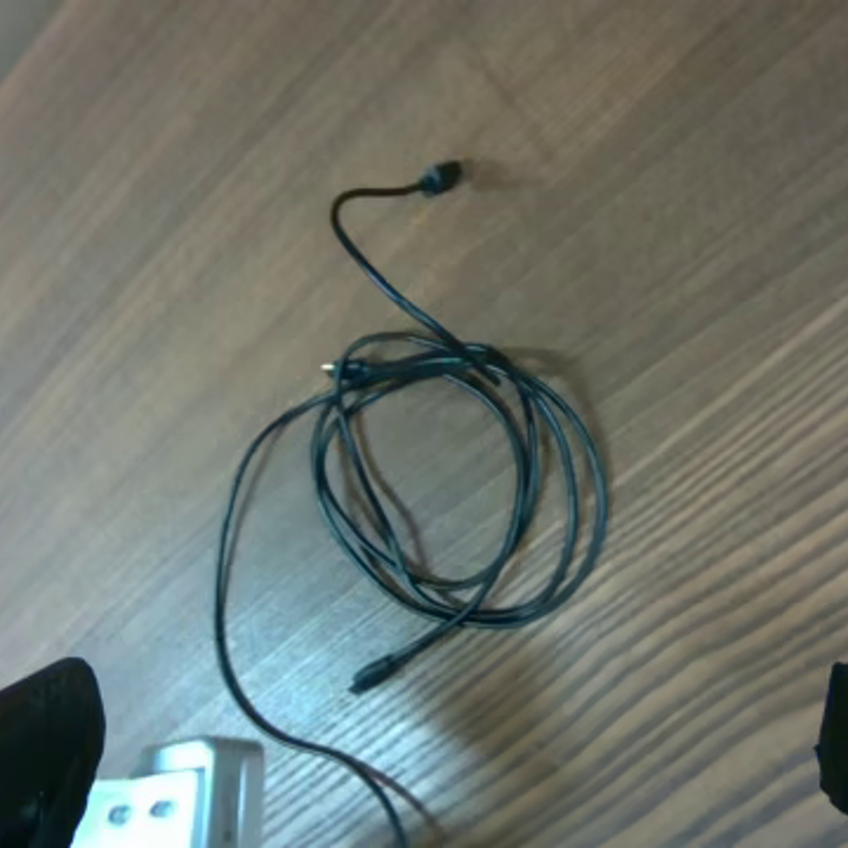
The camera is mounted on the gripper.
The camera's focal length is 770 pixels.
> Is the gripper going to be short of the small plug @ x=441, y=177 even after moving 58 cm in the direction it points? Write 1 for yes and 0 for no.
0
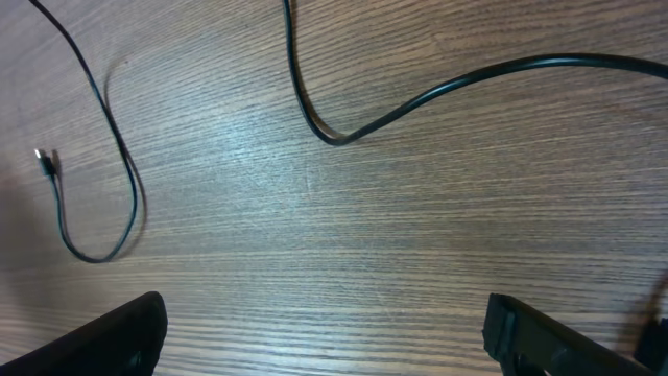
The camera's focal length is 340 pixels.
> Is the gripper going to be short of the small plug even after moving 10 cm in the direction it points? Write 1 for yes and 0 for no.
1
